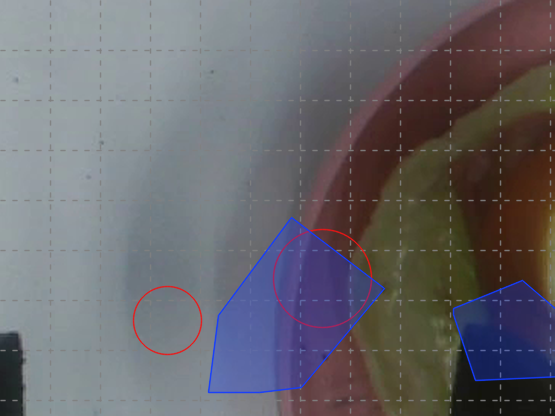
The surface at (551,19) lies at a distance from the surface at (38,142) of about 10.4cm.
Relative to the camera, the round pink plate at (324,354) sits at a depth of 18.8cm.
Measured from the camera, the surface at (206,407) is 18.6cm away.
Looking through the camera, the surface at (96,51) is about 18.3cm away.
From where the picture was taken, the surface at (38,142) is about 18.0cm away.
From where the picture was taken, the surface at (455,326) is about 18.4cm away.
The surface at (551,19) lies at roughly 18.8cm from the camera.
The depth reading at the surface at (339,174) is 18.7cm.
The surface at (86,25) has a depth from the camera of 18.2cm.
